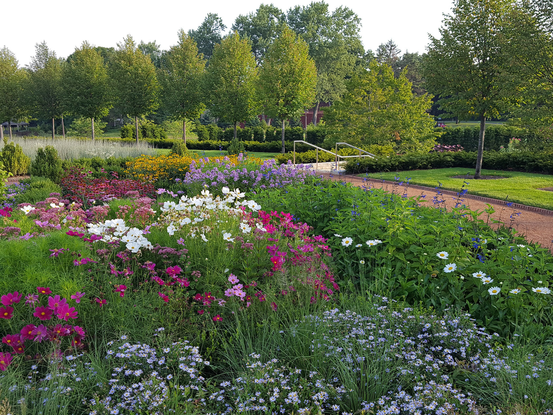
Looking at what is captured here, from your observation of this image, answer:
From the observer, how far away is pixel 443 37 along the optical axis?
1315 centimetres

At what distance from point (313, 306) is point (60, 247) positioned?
225 cm

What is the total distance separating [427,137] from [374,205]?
1663cm

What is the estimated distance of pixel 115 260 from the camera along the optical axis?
141 inches

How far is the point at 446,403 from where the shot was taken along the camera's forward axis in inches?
80.8

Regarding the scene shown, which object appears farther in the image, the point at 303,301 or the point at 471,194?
the point at 471,194

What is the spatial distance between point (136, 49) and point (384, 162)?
64.6 ft

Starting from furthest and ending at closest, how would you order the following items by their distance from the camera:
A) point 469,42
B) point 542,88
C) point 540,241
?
point 469,42
point 542,88
point 540,241

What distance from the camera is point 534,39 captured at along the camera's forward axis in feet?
33.0

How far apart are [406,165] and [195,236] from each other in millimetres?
13133

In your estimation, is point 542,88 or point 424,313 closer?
point 424,313

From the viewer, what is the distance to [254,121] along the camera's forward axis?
141ft

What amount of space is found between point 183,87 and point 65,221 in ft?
76.1

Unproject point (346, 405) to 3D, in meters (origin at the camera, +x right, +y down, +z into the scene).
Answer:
(0.42, 1.18, 2.34)

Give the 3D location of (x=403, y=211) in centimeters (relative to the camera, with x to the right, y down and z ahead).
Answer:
(148, 5, 461)

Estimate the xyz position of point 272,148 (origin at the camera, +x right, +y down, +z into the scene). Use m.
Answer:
(-0.23, -3.83, 25.73)

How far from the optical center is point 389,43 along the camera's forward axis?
68.7 m

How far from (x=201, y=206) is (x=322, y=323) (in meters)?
2.24

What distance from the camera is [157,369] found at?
2485 mm

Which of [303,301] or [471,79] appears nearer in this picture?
[303,301]

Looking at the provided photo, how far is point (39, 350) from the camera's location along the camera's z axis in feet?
8.95

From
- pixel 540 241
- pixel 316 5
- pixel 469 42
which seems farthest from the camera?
pixel 316 5

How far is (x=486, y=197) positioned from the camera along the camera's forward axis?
383 inches
